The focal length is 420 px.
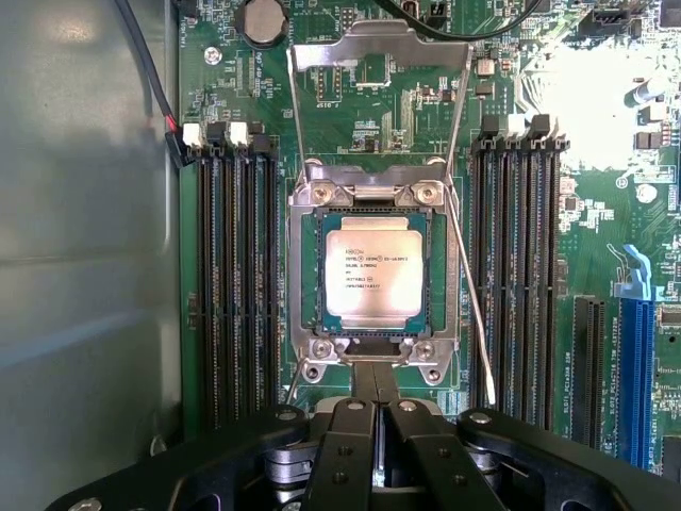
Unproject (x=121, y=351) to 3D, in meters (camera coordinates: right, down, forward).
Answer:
(-0.082, 0.035, 0.157)

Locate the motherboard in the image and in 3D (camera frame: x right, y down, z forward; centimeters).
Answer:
(596,213), at (11.5, -2.1, 18.5)

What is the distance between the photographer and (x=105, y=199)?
145 millimetres

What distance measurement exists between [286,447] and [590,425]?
15.5 cm

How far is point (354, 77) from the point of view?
0.189 metres

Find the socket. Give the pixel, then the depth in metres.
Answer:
[374, 192], 0.185 metres

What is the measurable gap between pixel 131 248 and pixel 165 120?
0.205 feet

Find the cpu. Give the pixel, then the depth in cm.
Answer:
(374, 272), 18.4 cm

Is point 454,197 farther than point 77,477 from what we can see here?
Yes

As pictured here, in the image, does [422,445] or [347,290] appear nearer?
[422,445]

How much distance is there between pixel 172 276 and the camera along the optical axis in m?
0.195

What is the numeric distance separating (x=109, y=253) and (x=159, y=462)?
9.0 cm

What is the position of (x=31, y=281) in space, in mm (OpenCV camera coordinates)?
(-84, 6, 113)

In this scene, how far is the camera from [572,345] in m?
0.188

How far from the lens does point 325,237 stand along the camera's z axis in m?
0.186

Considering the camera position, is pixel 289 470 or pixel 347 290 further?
pixel 347 290

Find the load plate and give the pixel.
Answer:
(378, 52)

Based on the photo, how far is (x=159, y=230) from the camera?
0.183 m

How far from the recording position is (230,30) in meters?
0.191

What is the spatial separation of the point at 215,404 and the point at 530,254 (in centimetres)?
16.0

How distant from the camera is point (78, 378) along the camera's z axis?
133 mm
